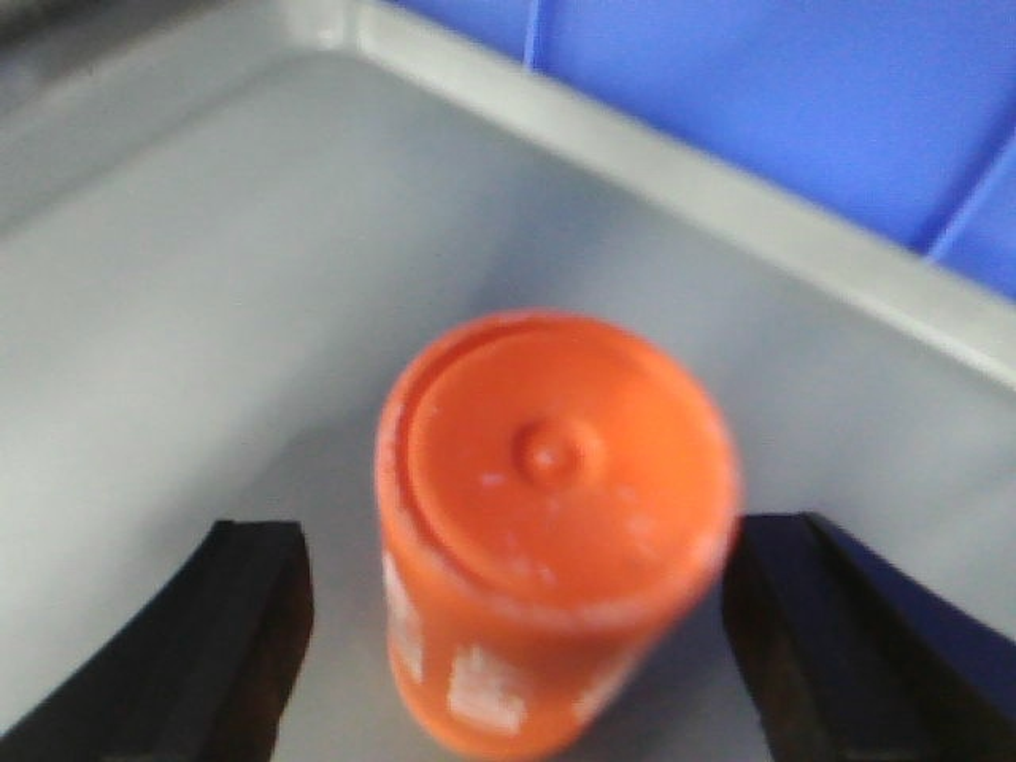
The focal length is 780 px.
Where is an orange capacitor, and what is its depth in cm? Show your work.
Location: (556, 467)
Endpoints: (384, 546), (733, 518)
Apparent size = sqrt((733 - 384)^2 + (546 - 518)^2) = 350 px
Real size: about 4.5 cm
Depth = focal length * real size / apparent size = 780 * 4.5 / 350 = 10.0 cm
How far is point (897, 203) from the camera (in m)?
0.22
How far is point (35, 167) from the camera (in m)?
0.23
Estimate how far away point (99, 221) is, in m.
0.22
